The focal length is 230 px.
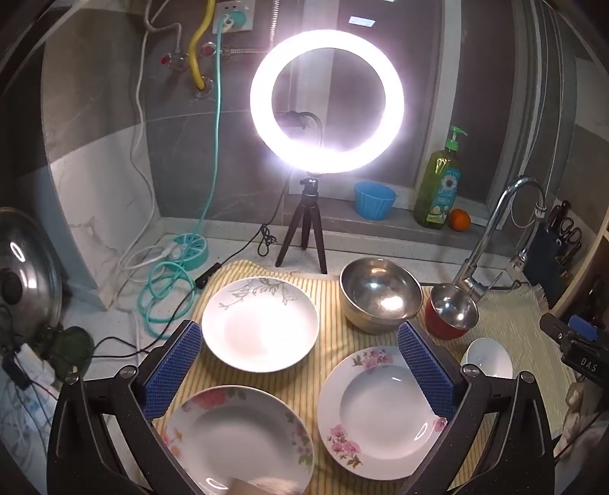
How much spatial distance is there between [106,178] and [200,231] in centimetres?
29.1

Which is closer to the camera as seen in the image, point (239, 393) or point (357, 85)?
point (239, 393)

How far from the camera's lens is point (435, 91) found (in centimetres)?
43.5

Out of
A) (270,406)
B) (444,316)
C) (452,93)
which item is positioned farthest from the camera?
(452,93)

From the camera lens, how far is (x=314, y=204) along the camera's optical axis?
0.434 meters

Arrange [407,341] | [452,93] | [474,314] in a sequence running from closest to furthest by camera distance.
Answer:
1. [407,341]
2. [474,314]
3. [452,93]

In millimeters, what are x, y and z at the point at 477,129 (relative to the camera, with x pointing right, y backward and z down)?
(539, -484, -376)

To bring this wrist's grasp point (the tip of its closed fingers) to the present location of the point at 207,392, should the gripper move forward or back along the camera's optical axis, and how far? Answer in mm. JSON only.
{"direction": "forward", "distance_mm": 101}

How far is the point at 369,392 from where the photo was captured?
0.894 ft

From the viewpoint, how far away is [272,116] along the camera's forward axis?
1.040 feet

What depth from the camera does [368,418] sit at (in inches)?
9.50

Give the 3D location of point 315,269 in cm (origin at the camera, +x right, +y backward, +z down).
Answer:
(3.4, -52.5, 3.8)

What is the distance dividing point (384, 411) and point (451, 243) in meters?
0.501

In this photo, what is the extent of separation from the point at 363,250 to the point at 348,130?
0.315m

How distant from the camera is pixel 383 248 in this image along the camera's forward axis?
575 millimetres

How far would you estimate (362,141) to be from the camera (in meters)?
0.362

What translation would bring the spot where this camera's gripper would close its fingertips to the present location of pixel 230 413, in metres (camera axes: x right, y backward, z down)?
(-0.087, -0.100, 0.164)

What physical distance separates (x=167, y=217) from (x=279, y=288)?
0.405 meters

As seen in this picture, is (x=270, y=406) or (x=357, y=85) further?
(x=357, y=85)

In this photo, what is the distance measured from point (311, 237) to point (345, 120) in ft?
1.039

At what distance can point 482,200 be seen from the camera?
64.5 centimetres

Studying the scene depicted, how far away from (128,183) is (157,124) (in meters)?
0.155

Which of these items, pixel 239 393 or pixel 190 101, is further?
pixel 190 101

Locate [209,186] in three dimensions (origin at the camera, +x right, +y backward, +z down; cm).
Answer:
(-21.9, -51.7, -16.0)

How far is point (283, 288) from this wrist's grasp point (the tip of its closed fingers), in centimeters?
27.3

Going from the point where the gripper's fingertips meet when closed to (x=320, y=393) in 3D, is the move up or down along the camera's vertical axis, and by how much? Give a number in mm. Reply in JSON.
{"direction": "down", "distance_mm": 141}

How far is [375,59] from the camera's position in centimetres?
25.8
